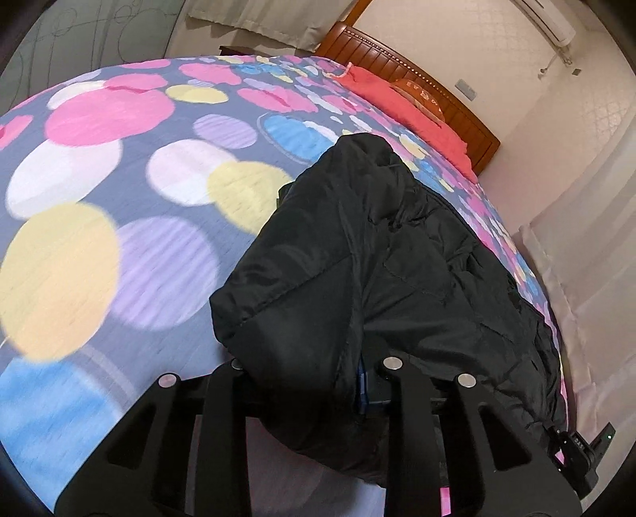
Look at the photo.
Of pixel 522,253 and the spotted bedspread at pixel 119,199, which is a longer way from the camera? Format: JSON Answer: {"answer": "pixel 522,253"}
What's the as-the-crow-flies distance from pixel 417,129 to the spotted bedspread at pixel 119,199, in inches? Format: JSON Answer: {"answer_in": 49.8}
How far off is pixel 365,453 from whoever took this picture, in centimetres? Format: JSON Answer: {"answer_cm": 8.5}
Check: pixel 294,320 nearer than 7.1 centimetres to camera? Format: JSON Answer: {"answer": false}
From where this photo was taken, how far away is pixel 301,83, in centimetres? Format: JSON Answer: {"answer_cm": 61.2}
